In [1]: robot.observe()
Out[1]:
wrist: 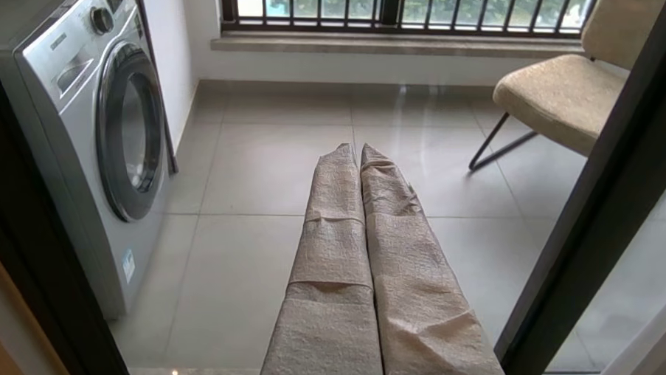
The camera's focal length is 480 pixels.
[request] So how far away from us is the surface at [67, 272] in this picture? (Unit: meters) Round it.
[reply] 0.8
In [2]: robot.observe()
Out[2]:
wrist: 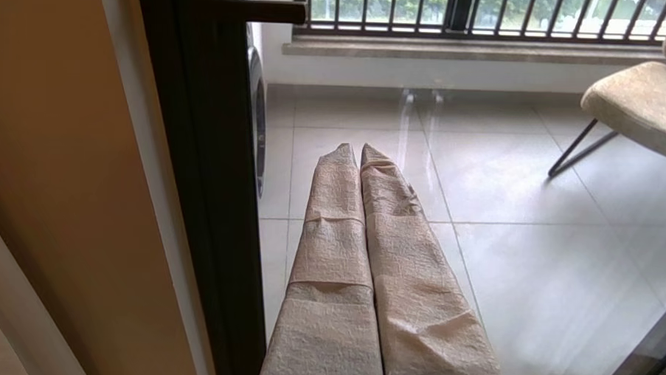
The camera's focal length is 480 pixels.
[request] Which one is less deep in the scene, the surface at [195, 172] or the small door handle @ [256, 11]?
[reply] small door handle @ [256, 11]
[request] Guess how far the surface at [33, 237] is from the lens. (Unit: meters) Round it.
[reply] 0.6
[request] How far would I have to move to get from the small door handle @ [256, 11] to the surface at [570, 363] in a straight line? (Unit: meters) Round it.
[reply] 1.3
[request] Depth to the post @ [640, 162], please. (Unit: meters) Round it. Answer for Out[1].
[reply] 0.7
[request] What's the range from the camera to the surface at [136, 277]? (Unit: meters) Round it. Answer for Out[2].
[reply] 0.6
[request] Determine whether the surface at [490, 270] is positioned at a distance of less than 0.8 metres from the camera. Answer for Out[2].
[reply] no
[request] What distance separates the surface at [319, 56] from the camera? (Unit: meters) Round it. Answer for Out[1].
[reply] 2.1
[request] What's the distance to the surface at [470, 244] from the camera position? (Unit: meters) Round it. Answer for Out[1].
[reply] 1.6
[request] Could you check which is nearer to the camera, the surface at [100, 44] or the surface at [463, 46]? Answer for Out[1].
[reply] surface at [100, 44]
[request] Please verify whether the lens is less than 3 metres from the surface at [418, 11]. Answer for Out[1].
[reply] yes
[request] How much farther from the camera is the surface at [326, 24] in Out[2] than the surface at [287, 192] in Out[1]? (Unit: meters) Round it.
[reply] 0.4
